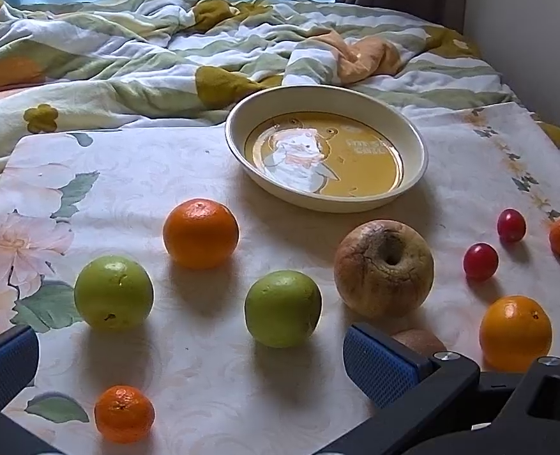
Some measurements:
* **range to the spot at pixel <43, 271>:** 33.8 centimeters
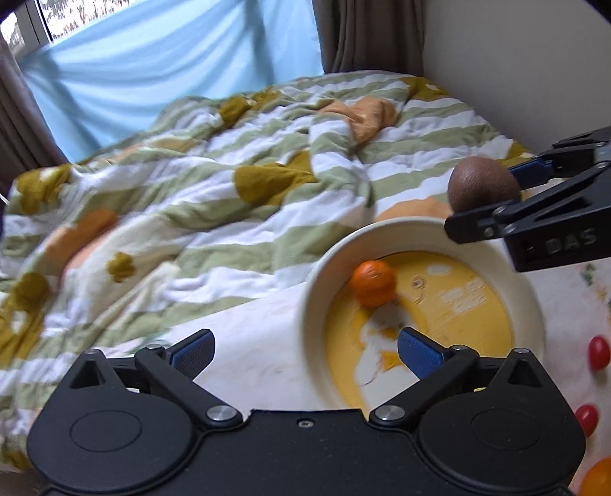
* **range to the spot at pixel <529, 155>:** 45.4 centimeters
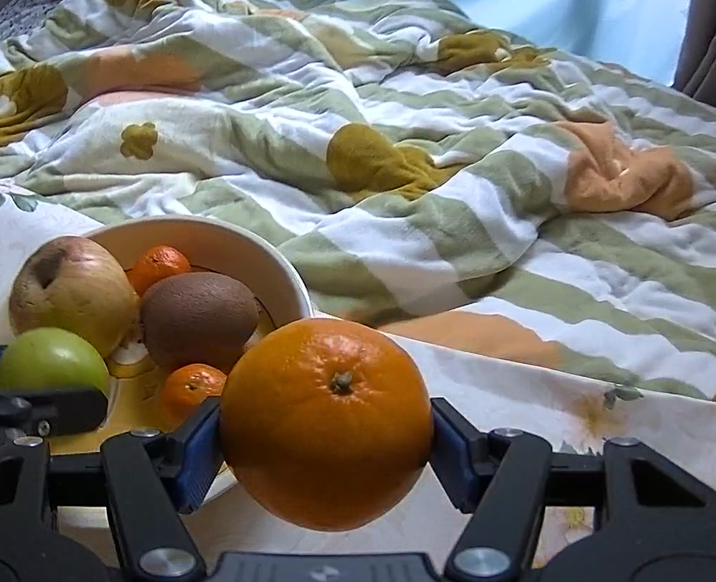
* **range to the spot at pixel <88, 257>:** 24.6 centimeters
